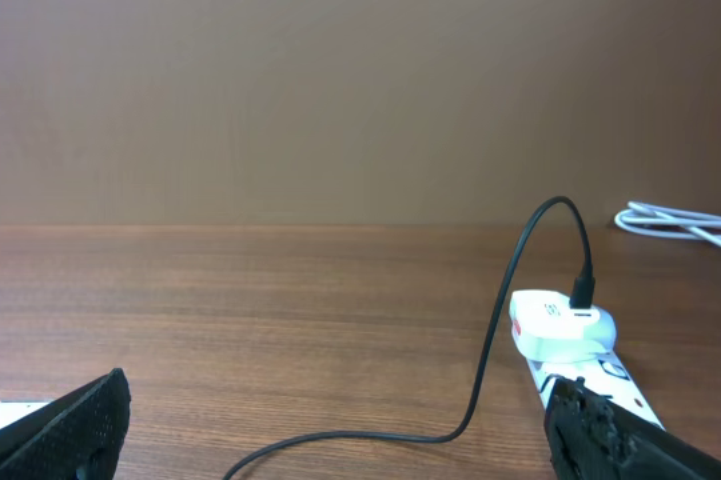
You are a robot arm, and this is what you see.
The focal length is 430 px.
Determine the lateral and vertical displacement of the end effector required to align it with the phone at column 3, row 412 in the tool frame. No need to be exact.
Needs 10 inches to the left and 8 inches down to point at the phone at column 3, row 412.

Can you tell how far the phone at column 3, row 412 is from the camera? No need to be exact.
Somewhere near 13 inches.

